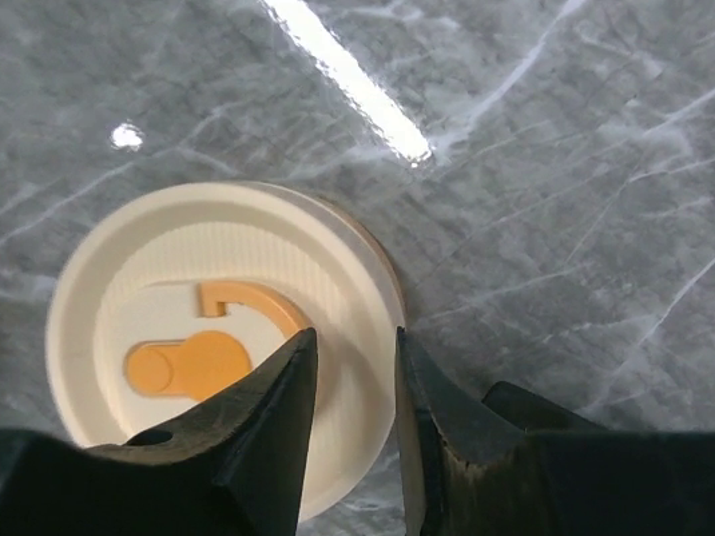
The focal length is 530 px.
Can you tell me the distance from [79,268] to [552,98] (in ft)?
0.594

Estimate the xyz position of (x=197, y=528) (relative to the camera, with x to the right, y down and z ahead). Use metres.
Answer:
(-0.017, 0.028, 0.056)

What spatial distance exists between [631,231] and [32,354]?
10.80 inches

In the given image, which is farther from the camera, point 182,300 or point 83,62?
point 83,62

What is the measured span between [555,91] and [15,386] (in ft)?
0.916

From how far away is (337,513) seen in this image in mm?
240

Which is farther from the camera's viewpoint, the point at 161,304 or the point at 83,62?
the point at 83,62

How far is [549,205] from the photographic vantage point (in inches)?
8.28

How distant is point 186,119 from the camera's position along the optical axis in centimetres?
22.7

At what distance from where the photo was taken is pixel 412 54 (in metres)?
0.210

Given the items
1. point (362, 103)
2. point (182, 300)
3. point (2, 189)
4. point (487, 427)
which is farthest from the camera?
point (2, 189)

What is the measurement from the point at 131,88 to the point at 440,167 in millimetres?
136

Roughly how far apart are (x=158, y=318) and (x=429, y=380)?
0.100 metres

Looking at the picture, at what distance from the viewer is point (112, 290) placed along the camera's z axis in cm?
17.2

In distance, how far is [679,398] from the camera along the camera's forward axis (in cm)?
21.2

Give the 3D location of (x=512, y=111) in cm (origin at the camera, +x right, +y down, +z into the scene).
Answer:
(6.2, -6.2, 20.8)

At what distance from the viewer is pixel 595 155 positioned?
20.5 cm

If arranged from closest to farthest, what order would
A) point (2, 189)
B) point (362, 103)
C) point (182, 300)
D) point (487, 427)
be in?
1. point (487, 427)
2. point (182, 300)
3. point (362, 103)
4. point (2, 189)

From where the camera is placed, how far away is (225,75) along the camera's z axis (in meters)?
0.222

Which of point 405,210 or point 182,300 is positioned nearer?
point 182,300

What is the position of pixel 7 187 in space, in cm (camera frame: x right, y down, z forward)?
(-16.0, -3.7, 24.3)

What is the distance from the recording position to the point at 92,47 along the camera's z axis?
0.229 meters

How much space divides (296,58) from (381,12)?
39mm
